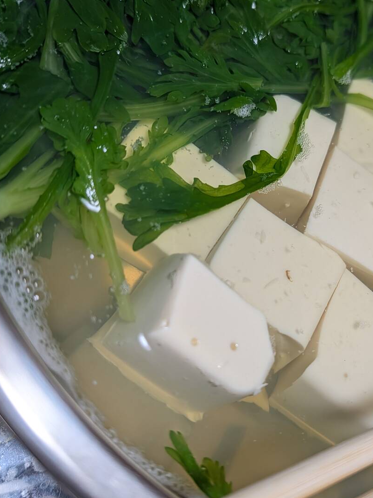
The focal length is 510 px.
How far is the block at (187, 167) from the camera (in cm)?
15.4
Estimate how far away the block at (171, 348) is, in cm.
13.8
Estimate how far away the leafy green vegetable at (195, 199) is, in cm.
13.1
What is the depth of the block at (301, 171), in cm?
14.7
